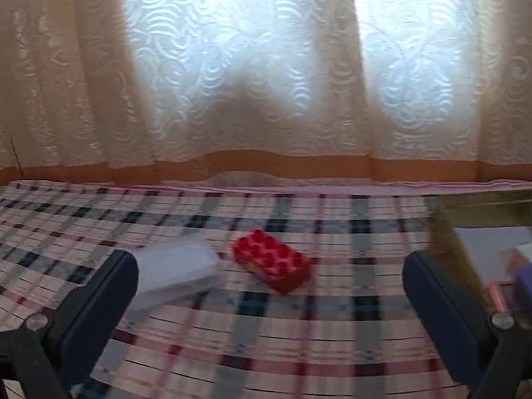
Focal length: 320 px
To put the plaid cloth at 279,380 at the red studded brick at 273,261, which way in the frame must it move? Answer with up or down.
up
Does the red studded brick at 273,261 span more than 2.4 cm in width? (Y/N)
Y
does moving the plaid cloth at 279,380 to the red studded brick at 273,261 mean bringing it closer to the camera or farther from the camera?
farther
